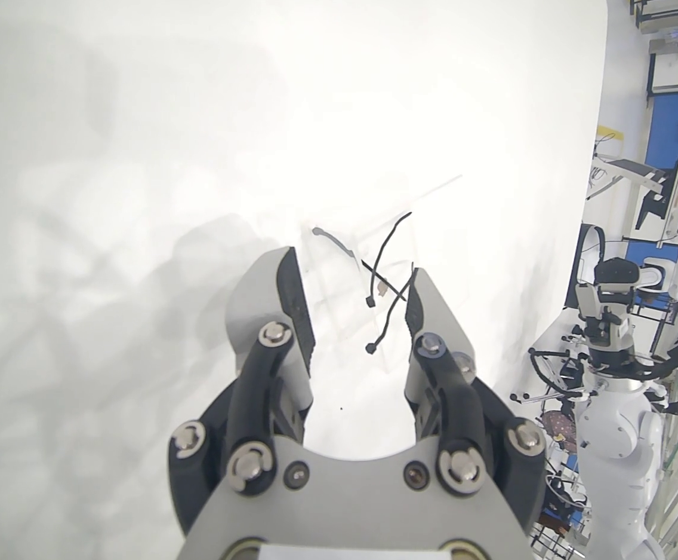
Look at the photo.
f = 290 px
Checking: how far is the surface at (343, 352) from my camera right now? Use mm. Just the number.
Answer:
204
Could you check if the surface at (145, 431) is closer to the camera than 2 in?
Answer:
no
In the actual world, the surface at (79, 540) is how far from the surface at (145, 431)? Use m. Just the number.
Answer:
0.058
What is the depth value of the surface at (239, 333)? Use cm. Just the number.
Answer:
9.8
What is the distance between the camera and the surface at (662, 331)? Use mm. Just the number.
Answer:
3599
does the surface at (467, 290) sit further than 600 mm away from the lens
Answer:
no
